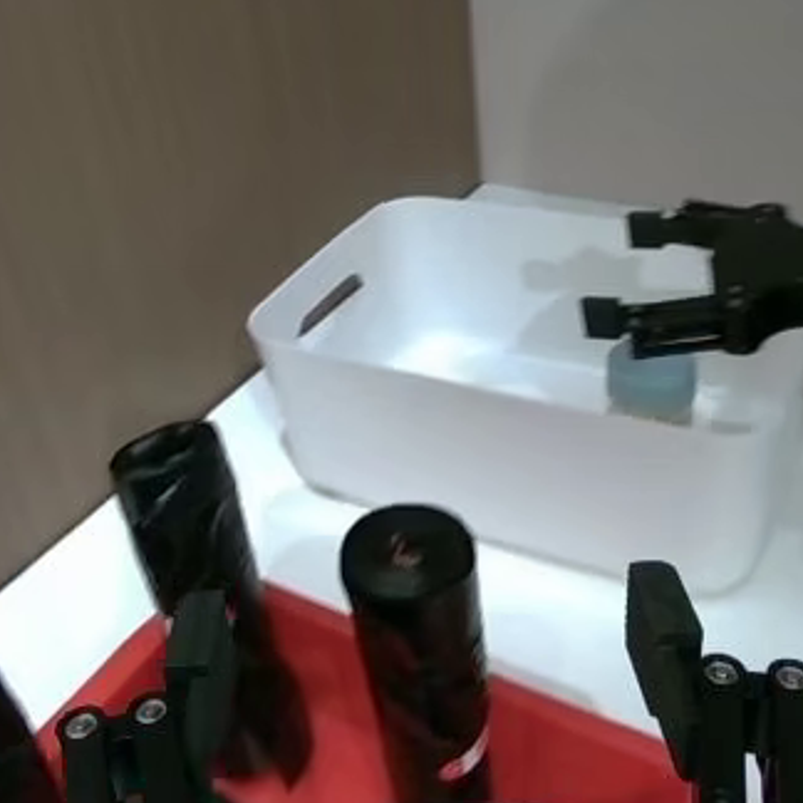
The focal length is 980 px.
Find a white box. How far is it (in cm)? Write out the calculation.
Position in the image: (397, 420)
Edges: (270, 295), (792, 450)
Apparent size = sqrt((792 - 270)**2 + (450 - 295)**2) = 545 px
Physical size ~ 30.2 cm
Distance from the camera = focal length * physical size / apparent size = 980 * 30.2 / 545 = 54.3 cm
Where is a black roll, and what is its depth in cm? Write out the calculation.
Position in the image: (410, 561)
Edges: (366, 661), (482, 651)
Apparent size = sqrt((482 - 366)**2 + (661 - 651)**2) = 116 px
Physical size ~ 4.0 cm
Distance from the camera = focal length * physical size / apparent size = 980 * 4.0 / 116 = 33.8 cm
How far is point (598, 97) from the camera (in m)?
0.850
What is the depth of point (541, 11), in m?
0.842
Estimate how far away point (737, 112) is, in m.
0.787
